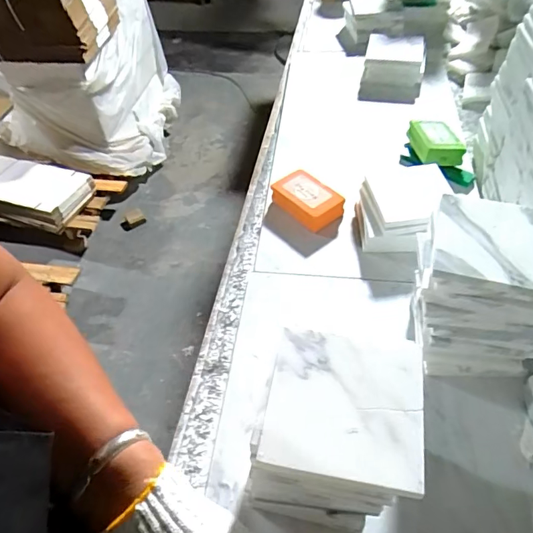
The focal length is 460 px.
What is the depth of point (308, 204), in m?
0.608
